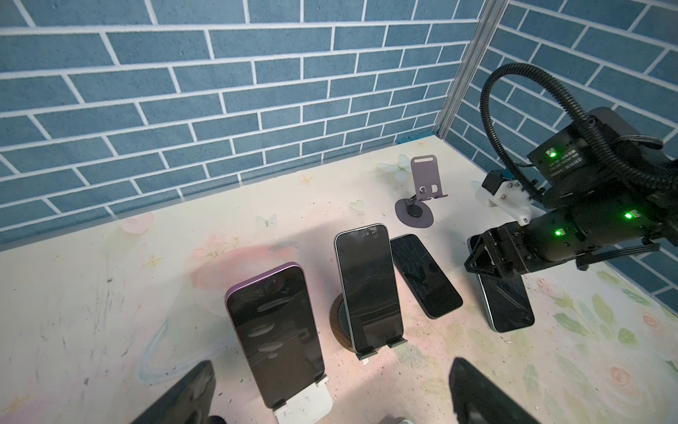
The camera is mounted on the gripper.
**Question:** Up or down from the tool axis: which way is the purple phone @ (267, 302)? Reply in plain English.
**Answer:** To aim directly at the purple phone @ (267, 302), the end effector must shift, in its own frame, down.

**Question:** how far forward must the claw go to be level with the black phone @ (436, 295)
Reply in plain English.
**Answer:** The axial distance from the jaws to the black phone @ (436, 295) is 24.0 centimeters.

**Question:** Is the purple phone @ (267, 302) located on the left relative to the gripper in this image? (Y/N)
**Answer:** Y.

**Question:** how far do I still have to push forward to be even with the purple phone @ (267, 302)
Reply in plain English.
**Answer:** The purple phone @ (267, 302) lies ahead of the gripper tips, along the gripper axis, by 9.7 centimeters.

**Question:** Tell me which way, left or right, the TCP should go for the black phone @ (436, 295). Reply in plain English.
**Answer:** Compared with the jaws, the black phone @ (436, 295) is off to the right.

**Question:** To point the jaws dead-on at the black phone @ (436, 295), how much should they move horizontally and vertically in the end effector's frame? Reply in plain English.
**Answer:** Aligning the claw with the black phone @ (436, 295) in the gripper frame takes 17.4 centimeters to the right and 18.3 centimeters down.

